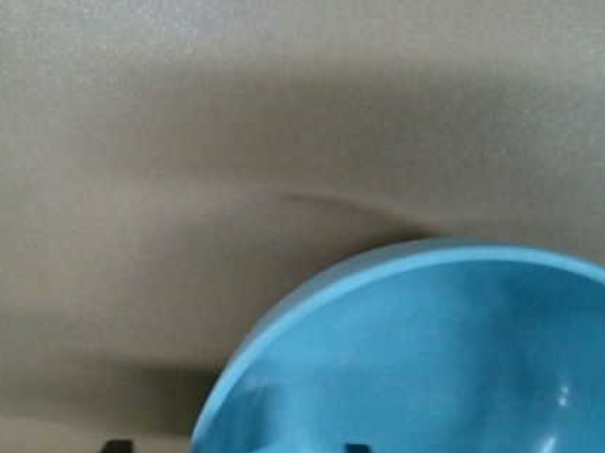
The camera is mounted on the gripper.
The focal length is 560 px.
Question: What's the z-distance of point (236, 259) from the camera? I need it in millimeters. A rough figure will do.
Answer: 173

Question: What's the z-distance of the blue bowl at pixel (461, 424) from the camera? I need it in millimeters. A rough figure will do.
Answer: 185

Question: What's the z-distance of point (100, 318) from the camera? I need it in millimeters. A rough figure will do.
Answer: 174

